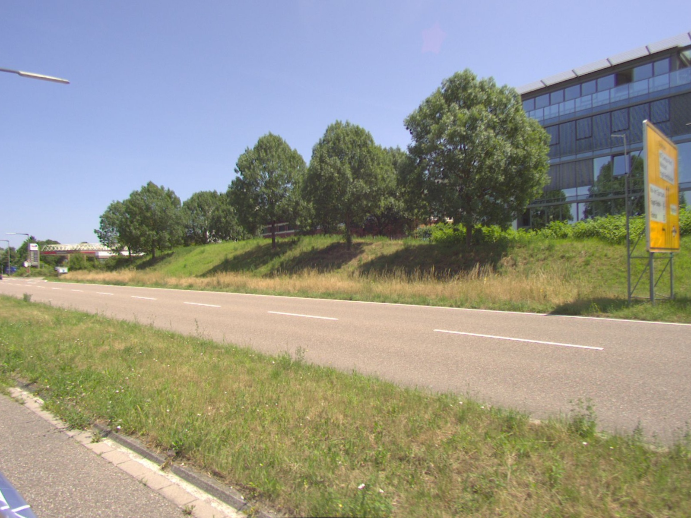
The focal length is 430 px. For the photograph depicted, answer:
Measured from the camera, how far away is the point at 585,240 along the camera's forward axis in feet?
76.1

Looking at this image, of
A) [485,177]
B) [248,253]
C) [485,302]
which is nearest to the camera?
[485,302]

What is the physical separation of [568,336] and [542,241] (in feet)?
60.7

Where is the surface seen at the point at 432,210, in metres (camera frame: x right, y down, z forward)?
(4.81, -2.59, 24.13)

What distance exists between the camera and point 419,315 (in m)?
11.6

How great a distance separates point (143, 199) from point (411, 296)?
51416mm

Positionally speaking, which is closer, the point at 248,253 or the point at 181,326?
the point at 181,326

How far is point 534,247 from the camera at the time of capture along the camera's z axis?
75.7 feet

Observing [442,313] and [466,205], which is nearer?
[442,313]

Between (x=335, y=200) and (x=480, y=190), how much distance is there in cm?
1108

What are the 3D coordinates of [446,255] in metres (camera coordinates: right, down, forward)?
(5.99, -0.18, 25.99)

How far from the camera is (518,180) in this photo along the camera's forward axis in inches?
865

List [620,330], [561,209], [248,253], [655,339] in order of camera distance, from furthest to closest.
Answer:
[248,253] > [561,209] > [620,330] > [655,339]

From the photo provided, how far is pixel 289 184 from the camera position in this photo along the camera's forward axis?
120 feet

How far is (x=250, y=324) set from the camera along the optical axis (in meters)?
11.0

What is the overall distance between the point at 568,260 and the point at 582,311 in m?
11.5

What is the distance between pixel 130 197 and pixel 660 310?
5928 cm

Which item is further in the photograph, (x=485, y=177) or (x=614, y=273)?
(x=485, y=177)

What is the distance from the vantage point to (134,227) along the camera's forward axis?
5518cm

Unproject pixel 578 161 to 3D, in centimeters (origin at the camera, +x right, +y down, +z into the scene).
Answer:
(1881, -765, 3574)

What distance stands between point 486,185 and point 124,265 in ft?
234

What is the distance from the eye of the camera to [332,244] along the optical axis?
3575 centimetres

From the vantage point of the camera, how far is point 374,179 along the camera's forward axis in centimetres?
3018
